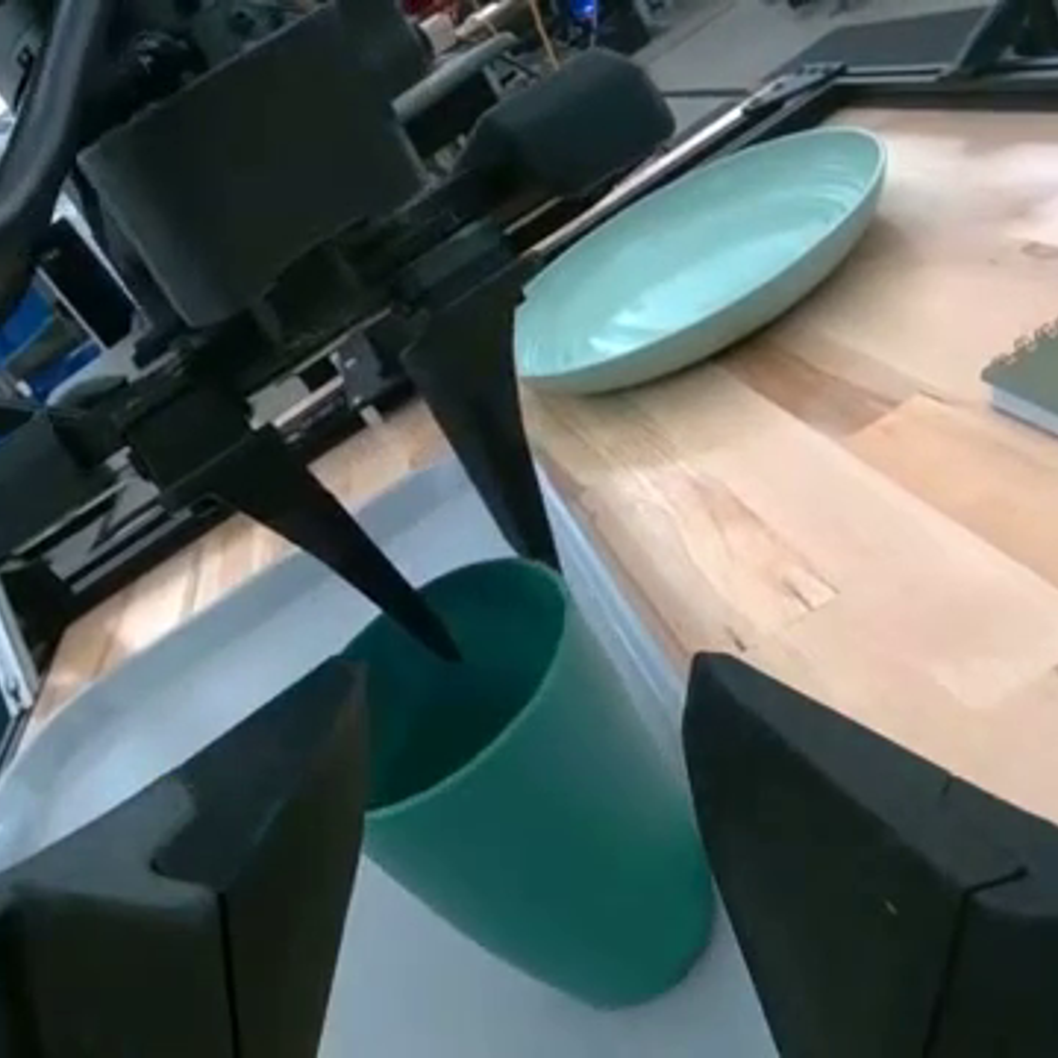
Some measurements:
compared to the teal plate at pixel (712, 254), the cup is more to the left in this shot.
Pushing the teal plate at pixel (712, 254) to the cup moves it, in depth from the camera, closer
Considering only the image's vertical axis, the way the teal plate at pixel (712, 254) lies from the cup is up.
